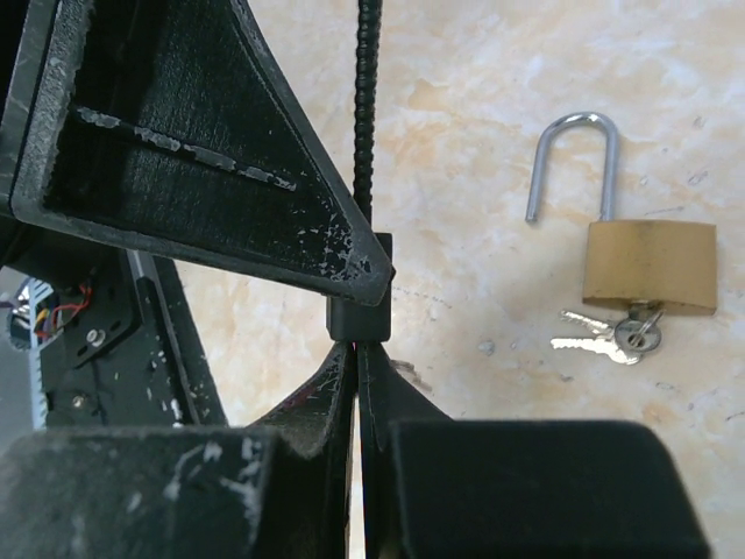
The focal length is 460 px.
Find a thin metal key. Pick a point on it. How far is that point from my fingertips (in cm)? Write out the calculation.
Where the fingertips would meet: pixel (360, 345), depth ≈ 14.9 cm
Thin metal key: pixel (603, 344), depth ≈ 22.8 cm
Forward = object depth - fingertip depth = 22.8 - 14.9 = 7.9 cm
Right of the fingertips ≈ 12.0 cm
Down from the fingertips ≈ 1.0 cm
Total distance = √(forward² + right² + down²) = √(7.9² + 12.0² + 1.0²) = 14.4 cm
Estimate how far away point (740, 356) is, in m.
0.205
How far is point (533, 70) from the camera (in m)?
0.316
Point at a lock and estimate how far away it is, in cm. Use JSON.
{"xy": [643, 262], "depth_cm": 22.2}
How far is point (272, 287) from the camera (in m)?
0.327
